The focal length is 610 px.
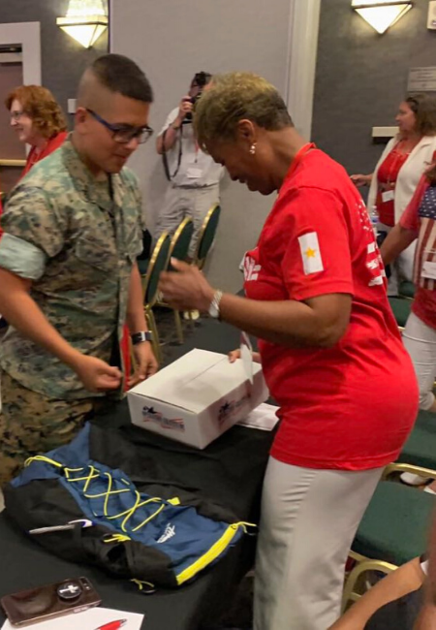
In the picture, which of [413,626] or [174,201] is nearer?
[413,626]

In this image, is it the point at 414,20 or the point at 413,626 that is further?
the point at 414,20

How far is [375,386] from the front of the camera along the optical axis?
3.84 ft

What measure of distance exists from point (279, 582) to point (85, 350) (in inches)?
25.0

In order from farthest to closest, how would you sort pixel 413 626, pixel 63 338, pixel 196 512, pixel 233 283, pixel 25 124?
pixel 233 283
pixel 25 124
pixel 63 338
pixel 196 512
pixel 413 626

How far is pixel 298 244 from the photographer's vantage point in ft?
3.46

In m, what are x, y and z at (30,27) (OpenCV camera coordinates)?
(-1.66, -2.54, 5.45)

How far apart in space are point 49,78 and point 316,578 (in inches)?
210

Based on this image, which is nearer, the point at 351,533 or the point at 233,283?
the point at 351,533

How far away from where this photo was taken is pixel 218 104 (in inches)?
45.4

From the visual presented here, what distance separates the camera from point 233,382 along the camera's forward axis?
1.44 metres

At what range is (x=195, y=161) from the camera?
408 cm

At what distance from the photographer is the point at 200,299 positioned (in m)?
1.16

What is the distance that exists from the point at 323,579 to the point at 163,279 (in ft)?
2.24

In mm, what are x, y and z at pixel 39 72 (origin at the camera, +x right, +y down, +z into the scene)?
(-1612, -2188, 5543)

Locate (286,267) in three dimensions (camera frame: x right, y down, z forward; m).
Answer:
(0.12, -0.08, 1.08)

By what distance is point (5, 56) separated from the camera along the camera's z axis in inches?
223

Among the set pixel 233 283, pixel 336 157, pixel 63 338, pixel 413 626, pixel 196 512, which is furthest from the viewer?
pixel 336 157

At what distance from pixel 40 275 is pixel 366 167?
404 centimetres

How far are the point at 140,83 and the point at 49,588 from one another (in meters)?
0.98

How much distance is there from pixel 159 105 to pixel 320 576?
11.0 feet

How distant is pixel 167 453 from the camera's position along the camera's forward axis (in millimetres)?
1323

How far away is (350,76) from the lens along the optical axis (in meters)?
4.73
